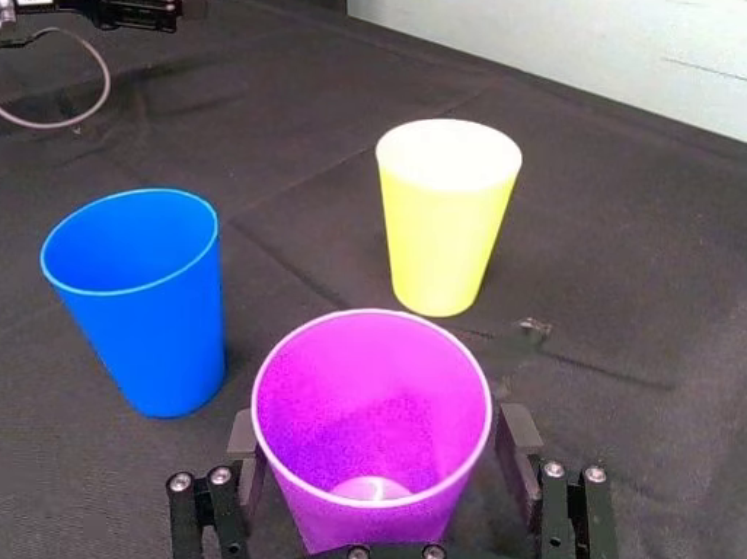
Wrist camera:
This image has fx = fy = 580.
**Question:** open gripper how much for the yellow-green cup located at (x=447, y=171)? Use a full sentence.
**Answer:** For the yellow-green cup located at (x=447, y=171), the width is 5.4 cm.

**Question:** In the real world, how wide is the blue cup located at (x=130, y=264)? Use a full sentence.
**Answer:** The real width of the blue cup located at (x=130, y=264) is roughly 5.4 cm.

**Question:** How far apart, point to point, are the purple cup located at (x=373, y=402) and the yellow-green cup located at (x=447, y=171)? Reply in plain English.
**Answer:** Straight-line distance, the purple cup located at (x=373, y=402) to the yellow-green cup located at (x=447, y=171): 13.6 cm.

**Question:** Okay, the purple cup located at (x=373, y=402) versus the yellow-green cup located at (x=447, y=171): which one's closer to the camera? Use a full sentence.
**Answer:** Checking the purple cup located at (x=373, y=402) against the yellow-green cup located at (x=447, y=171), the one with less depth is the purple cup.

